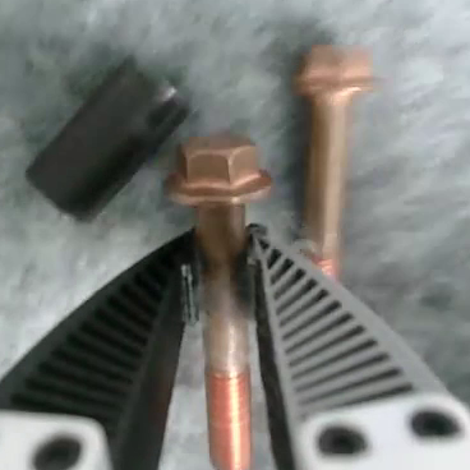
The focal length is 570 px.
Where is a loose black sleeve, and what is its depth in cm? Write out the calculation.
Location: (105, 137)
Edge pixels: (53, 202), (160, 80)
Span in the image = sqrt((160 - 53)^2 + (202 - 80)^2) = 162 px
Physical span: about 3.3 cm
Depth = focal length * physical span / span in the image = 570 * 3.3 / 162 = 11.6 cm
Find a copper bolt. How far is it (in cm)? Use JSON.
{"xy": [216, 174], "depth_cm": 11.4}
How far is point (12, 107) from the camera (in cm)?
12.3
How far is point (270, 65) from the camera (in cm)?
13.0
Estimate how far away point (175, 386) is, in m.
0.14
